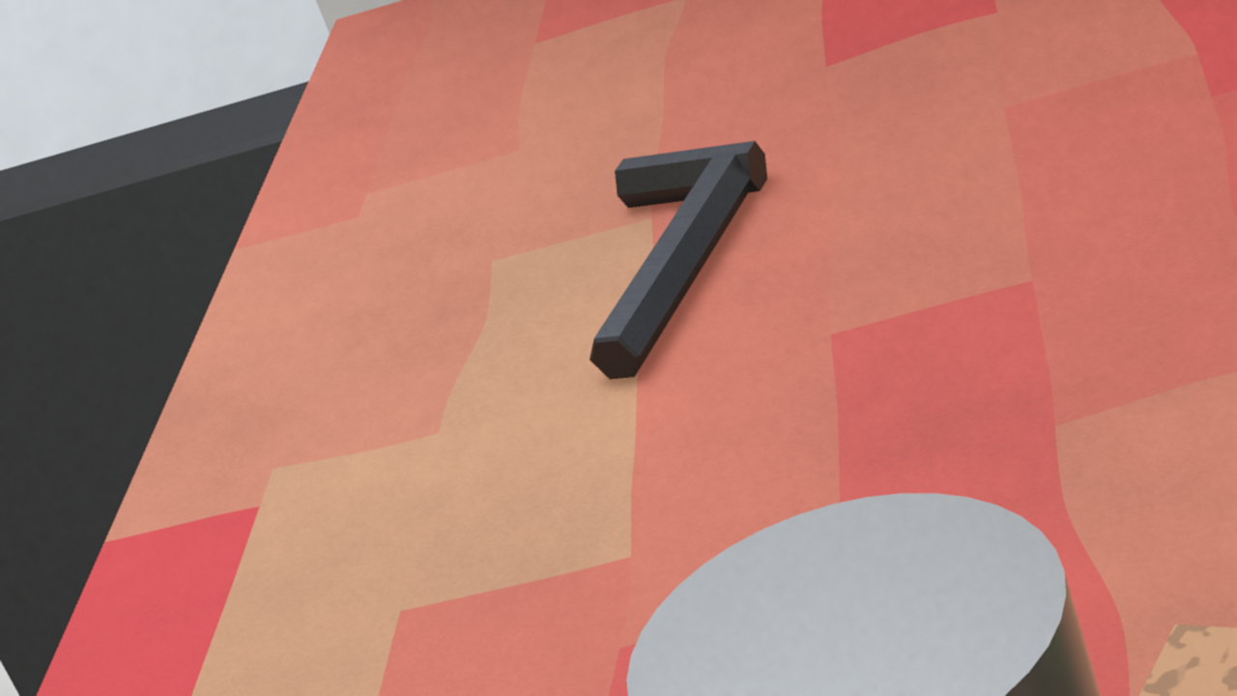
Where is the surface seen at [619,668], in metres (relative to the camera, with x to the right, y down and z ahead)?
(0.000, 0.044, 0.334)

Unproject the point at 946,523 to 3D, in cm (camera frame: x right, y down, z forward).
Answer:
(2.8, 1.5, 20.9)

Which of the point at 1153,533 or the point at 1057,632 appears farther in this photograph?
the point at 1153,533

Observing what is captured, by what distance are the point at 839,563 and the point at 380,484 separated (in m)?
0.201

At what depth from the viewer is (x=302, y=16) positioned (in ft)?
9.876

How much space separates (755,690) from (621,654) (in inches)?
5.52

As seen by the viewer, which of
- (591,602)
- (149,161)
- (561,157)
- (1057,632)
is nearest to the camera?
(1057,632)

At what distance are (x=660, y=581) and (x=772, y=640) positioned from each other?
14.7 cm

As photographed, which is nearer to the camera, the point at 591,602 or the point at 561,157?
the point at 591,602

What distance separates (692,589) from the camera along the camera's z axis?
213 mm

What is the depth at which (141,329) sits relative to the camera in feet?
4.837

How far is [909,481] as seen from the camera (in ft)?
1.150

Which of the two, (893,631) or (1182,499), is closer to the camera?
(893,631)

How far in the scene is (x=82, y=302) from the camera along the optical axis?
146.7cm

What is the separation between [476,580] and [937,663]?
0.180 meters

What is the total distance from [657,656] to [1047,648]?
0.113 ft

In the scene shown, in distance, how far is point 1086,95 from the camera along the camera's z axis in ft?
1.453

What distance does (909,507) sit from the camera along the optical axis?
0.698ft

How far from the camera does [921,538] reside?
0.683ft

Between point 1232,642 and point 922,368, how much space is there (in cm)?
20.1

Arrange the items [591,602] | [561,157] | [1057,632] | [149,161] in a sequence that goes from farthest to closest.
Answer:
[149,161] → [561,157] → [591,602] → [1057,632]

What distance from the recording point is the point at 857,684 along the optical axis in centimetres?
19.3

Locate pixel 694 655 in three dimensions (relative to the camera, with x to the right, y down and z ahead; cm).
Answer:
(0.6, 2.6, 20.4)
